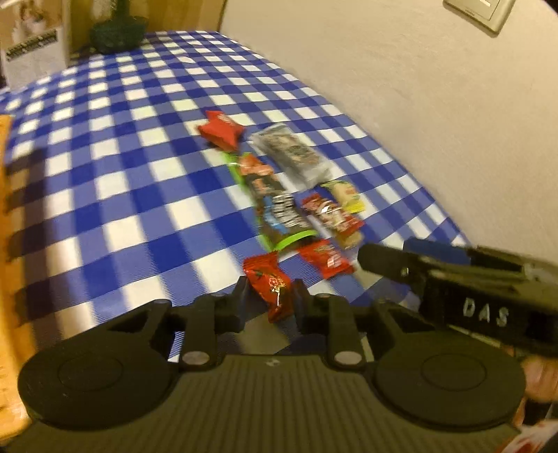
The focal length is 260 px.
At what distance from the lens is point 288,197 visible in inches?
8.43

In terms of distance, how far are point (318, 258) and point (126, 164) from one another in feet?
0.627

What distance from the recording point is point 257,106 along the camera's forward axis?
332mm

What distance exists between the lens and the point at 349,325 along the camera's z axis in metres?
0.077

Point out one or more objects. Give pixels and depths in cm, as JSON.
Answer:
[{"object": "red candy", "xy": [270, 283], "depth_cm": 14.9}]

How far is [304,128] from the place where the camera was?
32.6 cm

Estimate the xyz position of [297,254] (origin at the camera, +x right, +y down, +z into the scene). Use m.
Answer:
(0.020, 0.027, 0.204)

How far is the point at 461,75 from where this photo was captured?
0.726ft

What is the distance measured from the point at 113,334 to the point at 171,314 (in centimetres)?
2.6

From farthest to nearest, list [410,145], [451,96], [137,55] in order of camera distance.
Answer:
[137,55] → [410,145] → [451,96]

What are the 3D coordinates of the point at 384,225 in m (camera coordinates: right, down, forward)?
(0.117, 0.006, 0.252)

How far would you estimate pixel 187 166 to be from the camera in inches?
9.15

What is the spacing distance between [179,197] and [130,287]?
0.284ft

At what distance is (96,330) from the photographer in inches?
2.46

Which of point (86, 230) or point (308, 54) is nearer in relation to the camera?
point (86, 230)

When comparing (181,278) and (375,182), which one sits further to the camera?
(375,182)

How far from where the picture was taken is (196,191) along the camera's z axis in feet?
0.712

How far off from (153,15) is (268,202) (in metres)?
0.589
